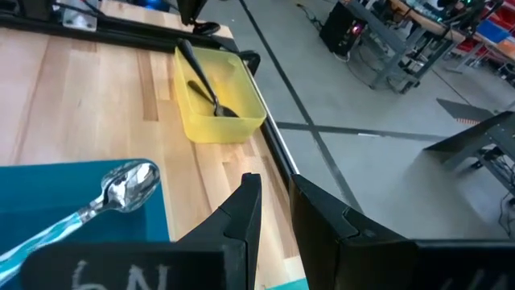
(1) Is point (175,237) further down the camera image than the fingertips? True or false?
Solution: True.
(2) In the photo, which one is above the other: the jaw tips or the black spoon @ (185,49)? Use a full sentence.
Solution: The black spoon @ (185,49) appears above the jaw tips in the photo.
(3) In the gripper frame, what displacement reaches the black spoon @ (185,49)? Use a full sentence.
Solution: Measured from the fingertips in gripper coordinates, the black spoon @ (185,49) lies 13.8cm left, 4.9cm up and 40.5cm forward.
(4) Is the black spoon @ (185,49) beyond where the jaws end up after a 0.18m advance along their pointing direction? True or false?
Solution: true
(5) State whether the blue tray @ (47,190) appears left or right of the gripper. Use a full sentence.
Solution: Relative to my fingers, the blue tray @ (47,190) is on my left.
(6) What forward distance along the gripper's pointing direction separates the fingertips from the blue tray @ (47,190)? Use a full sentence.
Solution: The remaining forward travel before the fingers are even with the blue tray @ (47,190) is 13.5cm.
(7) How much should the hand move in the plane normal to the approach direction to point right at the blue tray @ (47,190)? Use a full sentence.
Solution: To center the blue tray @ (47,190) on the tool axis, the gripper moves 22.4cm left and 8.2cm down.
